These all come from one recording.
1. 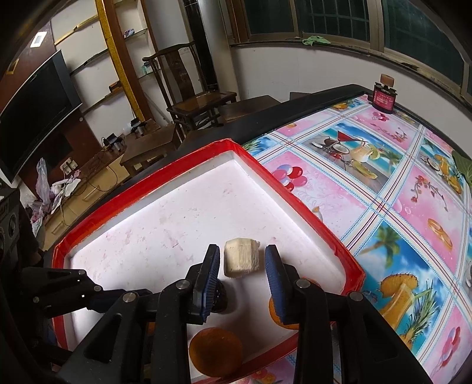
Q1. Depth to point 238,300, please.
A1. 12.2 cm

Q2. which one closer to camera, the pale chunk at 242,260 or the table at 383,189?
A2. The pale chunk

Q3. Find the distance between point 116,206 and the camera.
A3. 18.5 cm

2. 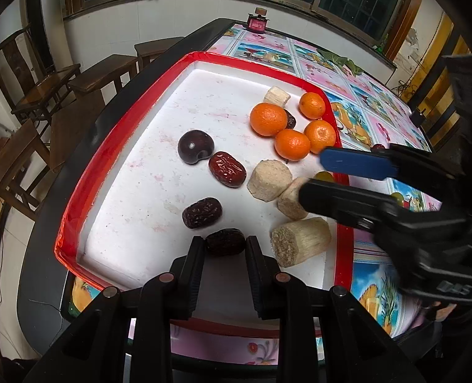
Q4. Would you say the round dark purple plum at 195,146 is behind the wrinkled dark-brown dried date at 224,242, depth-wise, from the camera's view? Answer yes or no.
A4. Yes

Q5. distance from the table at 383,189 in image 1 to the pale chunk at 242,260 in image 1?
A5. 17.7 cm

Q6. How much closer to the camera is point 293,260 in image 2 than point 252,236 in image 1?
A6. 3.8 cm

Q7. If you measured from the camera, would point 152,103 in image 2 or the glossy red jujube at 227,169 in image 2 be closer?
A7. The glossy red jujube at 227,169 in image 2

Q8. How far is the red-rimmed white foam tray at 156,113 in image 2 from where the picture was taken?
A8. 18.0 cm

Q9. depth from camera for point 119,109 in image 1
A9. 132.1 cm

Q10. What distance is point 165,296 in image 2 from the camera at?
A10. 6.5 cm

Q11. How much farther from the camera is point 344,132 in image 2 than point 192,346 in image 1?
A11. 15.9 cm

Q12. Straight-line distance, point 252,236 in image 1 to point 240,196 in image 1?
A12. 4.7 cm

